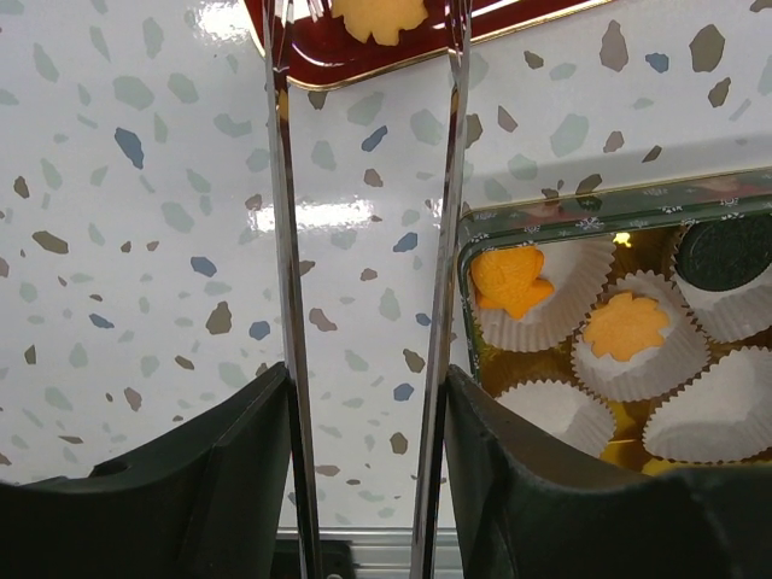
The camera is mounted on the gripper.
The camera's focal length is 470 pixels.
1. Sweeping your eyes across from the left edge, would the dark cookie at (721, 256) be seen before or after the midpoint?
after
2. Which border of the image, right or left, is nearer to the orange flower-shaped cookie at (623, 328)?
right
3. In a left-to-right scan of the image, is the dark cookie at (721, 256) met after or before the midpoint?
after
